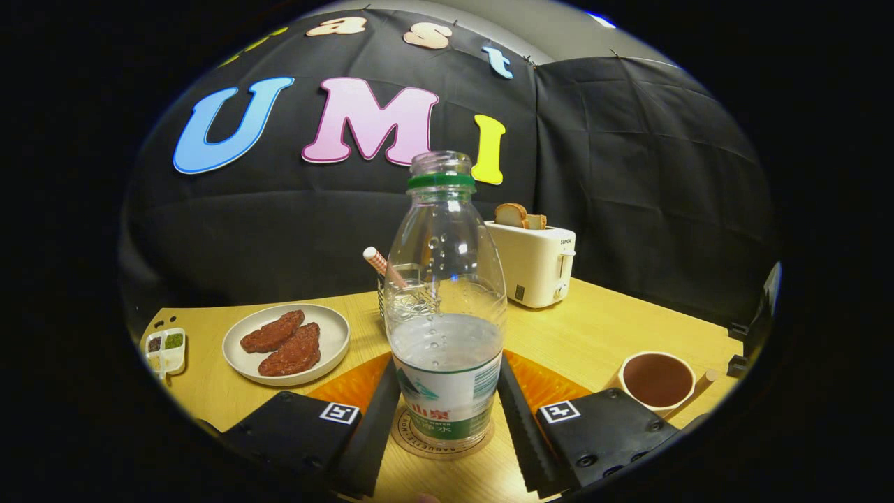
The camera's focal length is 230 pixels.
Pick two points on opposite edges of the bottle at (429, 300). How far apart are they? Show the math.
Physical span ~ 5.5 cm
Endpoints: (384, 303), (505, 296)
Apparent span = sqrt((505 - 384)**2 + (303 - 296)**2) = 121 px
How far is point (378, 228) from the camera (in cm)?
51.9
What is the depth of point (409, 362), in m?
0.095
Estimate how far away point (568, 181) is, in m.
0.906
